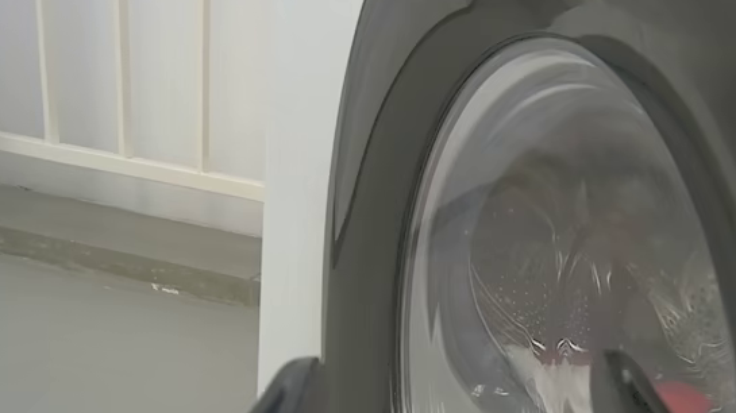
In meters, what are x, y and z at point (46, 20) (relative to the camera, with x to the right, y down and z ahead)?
(-0.697, -0.401, 1.640)

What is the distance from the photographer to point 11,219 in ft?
5.708

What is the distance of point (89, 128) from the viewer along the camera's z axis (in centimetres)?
170.1

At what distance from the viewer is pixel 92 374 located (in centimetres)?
122.0

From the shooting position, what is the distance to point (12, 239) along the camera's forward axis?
1706mm

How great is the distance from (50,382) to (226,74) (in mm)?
728

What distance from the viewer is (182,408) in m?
1.124

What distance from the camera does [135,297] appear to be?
1.575m

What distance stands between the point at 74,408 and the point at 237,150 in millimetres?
692

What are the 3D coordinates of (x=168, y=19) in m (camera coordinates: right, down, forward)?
(-0.413, -0.389, 1.549)

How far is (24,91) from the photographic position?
67.68 inches

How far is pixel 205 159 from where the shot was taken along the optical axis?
1.632 metres

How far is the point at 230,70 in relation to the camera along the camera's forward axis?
1544mm

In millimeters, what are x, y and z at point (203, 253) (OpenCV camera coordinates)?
(-380, 117, 1636)
